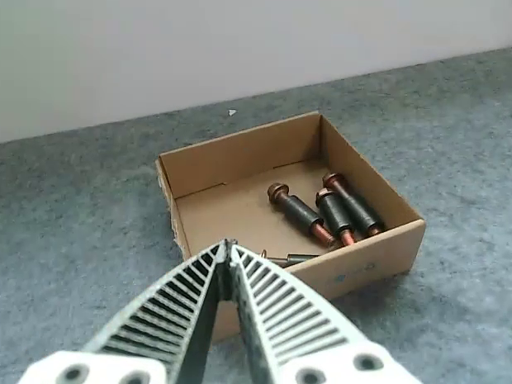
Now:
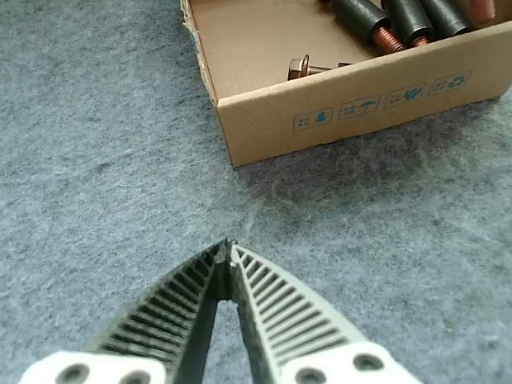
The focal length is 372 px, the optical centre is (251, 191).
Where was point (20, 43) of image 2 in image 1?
[43, 245]
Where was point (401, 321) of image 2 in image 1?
out of view
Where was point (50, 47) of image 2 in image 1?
[68, 247]
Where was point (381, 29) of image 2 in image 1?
[317, 225]
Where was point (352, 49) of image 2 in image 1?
[297, 239]
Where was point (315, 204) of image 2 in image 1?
hidden
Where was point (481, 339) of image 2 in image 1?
out of view
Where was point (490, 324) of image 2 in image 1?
out of view
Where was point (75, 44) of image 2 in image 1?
[88, 243]
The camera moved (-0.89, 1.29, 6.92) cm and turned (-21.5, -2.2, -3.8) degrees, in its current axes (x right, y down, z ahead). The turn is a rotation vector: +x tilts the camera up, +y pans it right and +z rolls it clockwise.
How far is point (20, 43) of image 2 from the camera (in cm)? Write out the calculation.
In image 1: (43, 245)
Lens distortion: small
Without the rotation = (43, 245) rotated by (21.5, 2.2, 3.8) degrees = (58, 90)
Parallax in y = 90 - 43 = 47 px
Pixels from centre = 90 - 191 = -101 px
Depth = (focal length * move down - pixels from centre * move ahead) / parallax = (372 * 1.29 - (-101) * 6.92) / 47 = (479.88 - (-698.92)) / 47 = 1178.8 / 47 = 25.1 cm
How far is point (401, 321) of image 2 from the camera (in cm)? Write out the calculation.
In image 1: out of view, so can't triangulate
Depth by eye ≈ 15.6 cm
